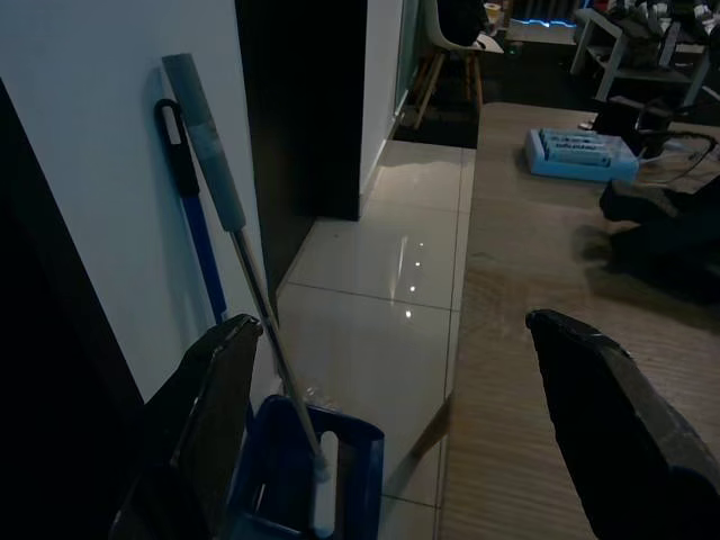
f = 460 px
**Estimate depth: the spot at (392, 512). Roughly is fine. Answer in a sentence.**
Its depth is about 35 inches.

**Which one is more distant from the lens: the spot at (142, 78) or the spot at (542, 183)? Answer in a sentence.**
It's the spot at (142, 78).

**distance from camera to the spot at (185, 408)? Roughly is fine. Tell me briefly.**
3 inches, roughly.

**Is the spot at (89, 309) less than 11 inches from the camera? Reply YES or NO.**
NO

